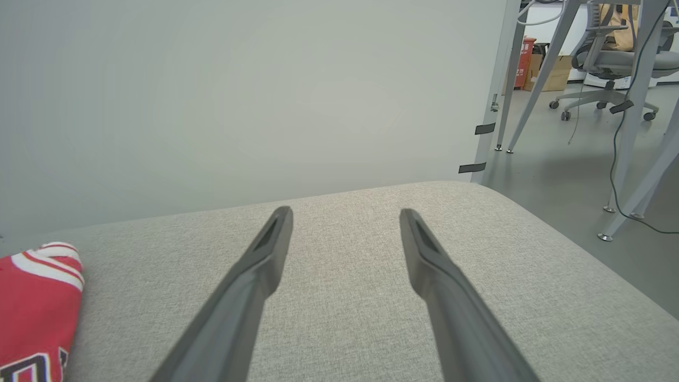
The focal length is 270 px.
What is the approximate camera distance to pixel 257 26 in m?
0.446

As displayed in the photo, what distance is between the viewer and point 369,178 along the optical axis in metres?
0.614

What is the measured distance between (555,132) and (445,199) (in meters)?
1.840

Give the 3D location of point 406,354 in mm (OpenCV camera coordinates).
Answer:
(46, 114, 187)

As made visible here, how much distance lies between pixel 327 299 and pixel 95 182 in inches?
24.09

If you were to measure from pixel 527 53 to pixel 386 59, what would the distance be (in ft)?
9.784

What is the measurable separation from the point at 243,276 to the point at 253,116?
0.495 meters

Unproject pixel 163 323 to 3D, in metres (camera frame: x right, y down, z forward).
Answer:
(-0.144, 0.108, 0.214)

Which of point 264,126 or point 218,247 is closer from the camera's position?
point 218,247

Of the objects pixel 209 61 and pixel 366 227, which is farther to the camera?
pixel 209 61

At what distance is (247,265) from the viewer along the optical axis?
0.079 meters

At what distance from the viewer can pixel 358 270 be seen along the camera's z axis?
25.9 centimetres

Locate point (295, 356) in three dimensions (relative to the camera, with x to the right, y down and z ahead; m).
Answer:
(-0.031, 0.116, 0.187)

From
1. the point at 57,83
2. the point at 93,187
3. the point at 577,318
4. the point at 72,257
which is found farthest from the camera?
the point at 93,187

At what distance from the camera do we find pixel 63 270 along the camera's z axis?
0.750ft

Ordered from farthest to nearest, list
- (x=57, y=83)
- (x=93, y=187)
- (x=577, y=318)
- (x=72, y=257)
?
(x=93, y=187)
(x=57, y=83)
(x=72, y=257)
(x=577, y=318)

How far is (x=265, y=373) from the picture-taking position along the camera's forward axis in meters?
0.178

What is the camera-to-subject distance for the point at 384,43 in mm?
482

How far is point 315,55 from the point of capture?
0.478m

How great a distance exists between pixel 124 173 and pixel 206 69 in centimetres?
29.0

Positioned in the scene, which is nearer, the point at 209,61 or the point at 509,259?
the point at 509,259

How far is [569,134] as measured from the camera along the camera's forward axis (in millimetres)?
1641

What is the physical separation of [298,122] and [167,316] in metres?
0.402
